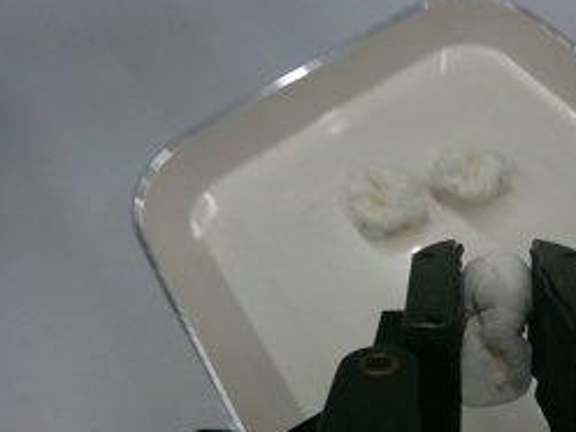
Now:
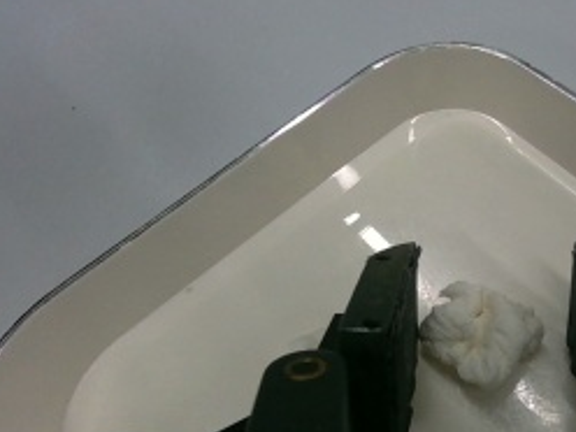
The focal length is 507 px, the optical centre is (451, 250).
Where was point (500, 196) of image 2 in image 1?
[502, 106]
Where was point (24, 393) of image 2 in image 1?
[163, 201]
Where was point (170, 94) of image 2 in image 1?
[259, 23]
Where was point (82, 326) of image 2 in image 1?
[201, 164]
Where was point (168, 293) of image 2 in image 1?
[258, 153]
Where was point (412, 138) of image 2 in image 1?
[442, 64]
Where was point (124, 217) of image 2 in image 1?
[224, 104]
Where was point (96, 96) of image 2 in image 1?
[201, 20]
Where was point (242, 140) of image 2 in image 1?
[314, 58]
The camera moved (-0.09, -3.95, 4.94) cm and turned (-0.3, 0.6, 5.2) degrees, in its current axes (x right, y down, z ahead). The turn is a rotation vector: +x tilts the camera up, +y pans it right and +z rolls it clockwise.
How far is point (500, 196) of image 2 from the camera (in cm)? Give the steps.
Same point in image 1: (502, 106)
Lens distortion: small
Corrected for the turn = (502, 106) rotated by (0.3, -0.6, -5.2) degrees = (483, 99)
Shift in y = 99 − 196 = -97 px
Pixels from centre = 99 − 250 = -151 px
Depth = (focal length × move down − pixels from centre × move ahead) / shift = (507 × (-3.95) − (-151) × 4.94) / (-97) = (-2002.65 − (-745.94)) / (-97) = -1256.71 / (-97) = 13.0 cm
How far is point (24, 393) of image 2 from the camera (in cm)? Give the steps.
Same point in image 1: (163, 201)
Lens distortion: small
Corrected for the turn = (163, 201) rotated by (0.3, -0.6, -5.2) degrees = (152, 225)
Shift in y = 225 − 393 = -168 px
Pixels from centre = 225 − 250 = -25 px
Depth = (focal length × move down − pixels from centre × move ahead) / shift = (507 × (-3.95) − (-25) × 4.94) / (-168) = (-2002.65 − (-123.5)) / (-168) = -1879.15 / (-168) = 11.2 cm
